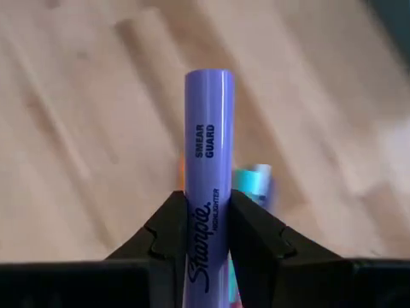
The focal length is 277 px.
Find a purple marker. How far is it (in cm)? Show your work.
Position in the image: (208, 163)
Edge pixels: (184, 188), (231, 188)
Apparent size = 231 - 184 = 47 px
True size: about 1.5 cm
Distance from the camera = focal length * true size / apparent size = 277 * 1.5 / 47 = 8.8 cm
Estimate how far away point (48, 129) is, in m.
0.25
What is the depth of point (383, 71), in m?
0.26
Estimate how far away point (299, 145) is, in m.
0.26
